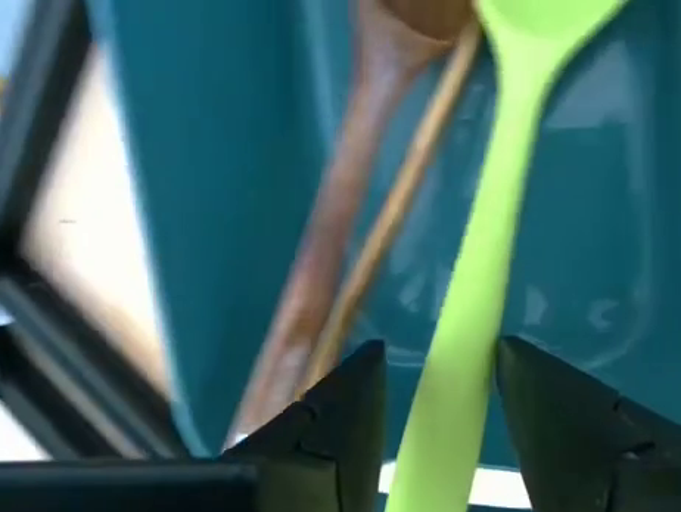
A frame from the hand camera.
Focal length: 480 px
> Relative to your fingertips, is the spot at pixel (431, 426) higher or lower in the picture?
In the picture, the spot at pixel (431, 426) appears lower than the fingertips.
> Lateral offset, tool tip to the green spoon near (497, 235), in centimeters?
It comes to 1.4 centimeters to the right.
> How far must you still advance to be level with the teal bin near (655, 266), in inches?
Something like 1.8 inches.
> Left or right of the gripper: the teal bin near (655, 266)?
It's right for the teal bin near (655, 266).
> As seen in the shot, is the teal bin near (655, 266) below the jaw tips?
No.
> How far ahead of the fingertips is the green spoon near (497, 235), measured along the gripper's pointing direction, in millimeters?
The green spoon near (497, 235) is 8 millimeters ahead.
